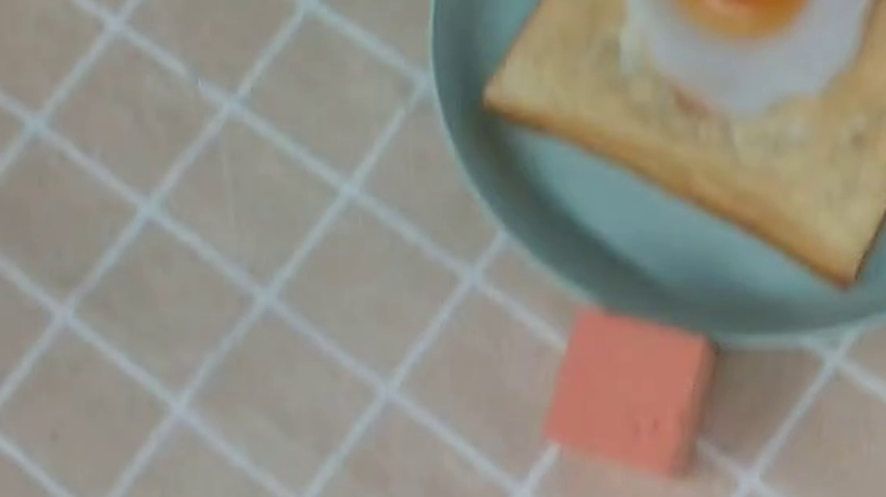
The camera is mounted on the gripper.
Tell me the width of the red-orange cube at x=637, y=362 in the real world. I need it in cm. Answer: about 3.8 centimeters
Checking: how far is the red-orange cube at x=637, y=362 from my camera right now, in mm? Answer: about 372 millimeters
